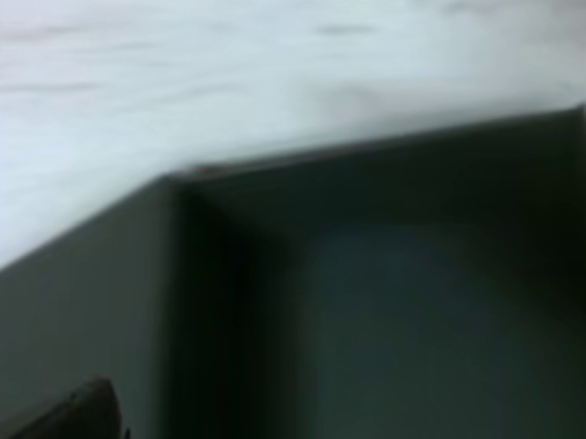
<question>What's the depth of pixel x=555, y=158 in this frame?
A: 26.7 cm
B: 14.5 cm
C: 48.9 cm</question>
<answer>A</answer>
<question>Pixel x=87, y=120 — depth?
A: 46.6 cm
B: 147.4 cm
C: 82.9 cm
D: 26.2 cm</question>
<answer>D</answer>
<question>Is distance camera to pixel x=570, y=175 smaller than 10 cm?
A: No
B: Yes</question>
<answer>A</answer>
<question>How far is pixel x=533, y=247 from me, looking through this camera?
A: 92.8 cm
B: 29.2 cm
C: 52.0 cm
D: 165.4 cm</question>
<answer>B</answer>
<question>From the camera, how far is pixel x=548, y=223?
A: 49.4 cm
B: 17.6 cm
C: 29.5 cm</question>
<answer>C</answer>
